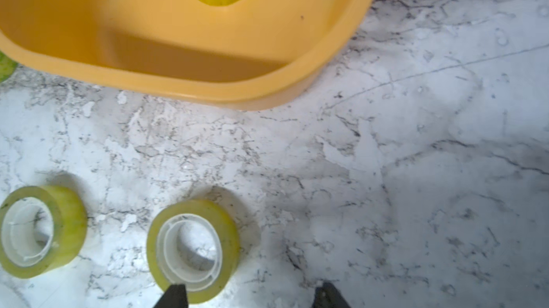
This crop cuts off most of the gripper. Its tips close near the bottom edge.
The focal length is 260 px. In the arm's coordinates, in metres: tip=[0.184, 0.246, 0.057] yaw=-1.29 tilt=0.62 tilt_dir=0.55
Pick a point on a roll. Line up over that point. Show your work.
Roll: pixel (195, 218)
Spot straight below the gripper: (268, 267)
Gap right in the image ≈ -0.036 m
Gap up in the image ≈ 0.025 m
Image right, in the arm's axes = (cos(yaw), sin(yaw)) = (cos(-1.29), sin(-1.29)) = (0.277, -0.961)
Image up, in the arm's axes = (-sin(yaw), cos(yaw)) = (0.961, 0.277)
Move = gap right · image right + gap up · image up = -0.036 · (0.277, -0.961) + 0.025 · (0.961, 0.277) = (0.014, 0.042) m
New position = tip + move = (0.184, 0.246) + (0.014, 0.042) = (0.198, 0.288) m
Distance to move = √(0.014² + 0.042²) = 0.044 m
Lined up to begin with (within 0.02 m)? 0.044 ≥ 0.02, so no
